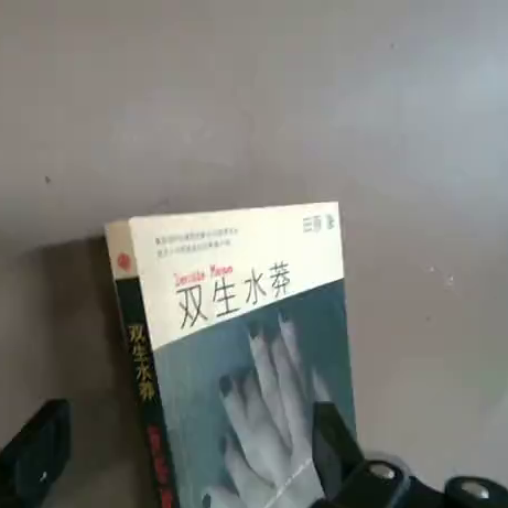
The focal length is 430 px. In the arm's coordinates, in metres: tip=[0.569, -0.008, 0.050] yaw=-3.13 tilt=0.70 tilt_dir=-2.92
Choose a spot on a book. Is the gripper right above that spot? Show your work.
Book: at (230, 296)
Where the gripper would land: (175, 401)
Gap right in the image ≈ 0.037 m
Gap up in the image ≈ 0.039 m
Image right, in the arm's axes = (cos(yaw), sin(yaw)) = (cos(-3.13), sin(-3.13)) = (-1.000, -0.012)
Image up, in the arm's axes = (-sin(yaw), cos(yaw)) = (0.012, -1.000)
Move = gap right × image right + gap up × image up = 0.037 × (-1.000, -0.012) + 0.039 × (0.012, -1.000) = (-0.037, -0.039) m
Goal = tip + move = (0.569, -0.008) + (-0.037, -0.039) = (0.532, -0.047) m
Length of the move = √((-0.037)² + (-0.039)²) = 0.054 m
Lined up (within 0.02 m)? 0.054 ≥ 0.02, so no
